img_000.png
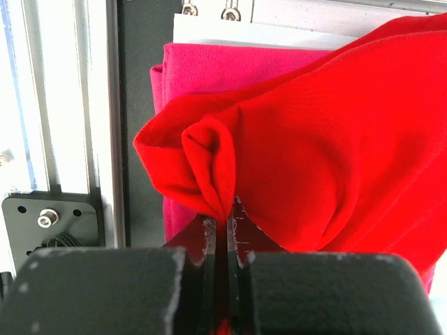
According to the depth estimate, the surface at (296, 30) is 186 mm from the camera.
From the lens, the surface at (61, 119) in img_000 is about 191 mm away.
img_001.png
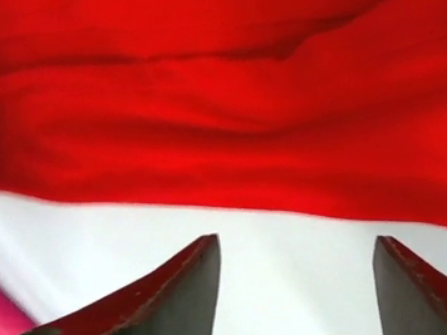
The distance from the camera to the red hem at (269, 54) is 235 mm.
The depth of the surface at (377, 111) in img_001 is 219 mm.
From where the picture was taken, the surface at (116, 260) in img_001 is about 443 mm away.
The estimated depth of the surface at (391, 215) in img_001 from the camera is 248 mm.
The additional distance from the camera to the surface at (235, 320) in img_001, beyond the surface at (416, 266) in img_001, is 284 mm.
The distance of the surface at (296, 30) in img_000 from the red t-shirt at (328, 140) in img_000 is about 85 mm.
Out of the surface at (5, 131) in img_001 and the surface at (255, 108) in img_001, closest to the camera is the surface at (255, 108) in img_001.
